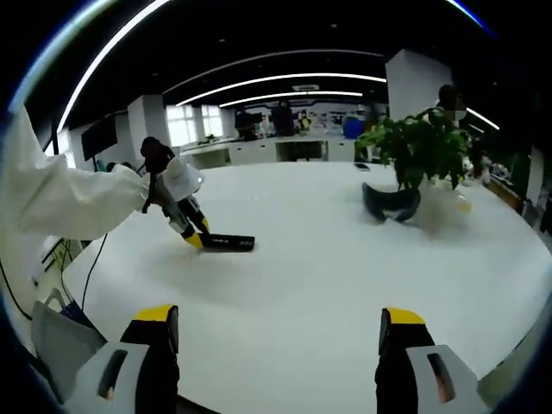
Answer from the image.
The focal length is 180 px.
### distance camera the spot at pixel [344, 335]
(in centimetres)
20

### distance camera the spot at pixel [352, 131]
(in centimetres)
237

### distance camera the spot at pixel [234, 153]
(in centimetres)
258

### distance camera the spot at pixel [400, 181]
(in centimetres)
42

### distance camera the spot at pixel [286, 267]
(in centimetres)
33

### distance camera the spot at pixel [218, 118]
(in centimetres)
420

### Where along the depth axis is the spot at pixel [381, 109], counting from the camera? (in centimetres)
322

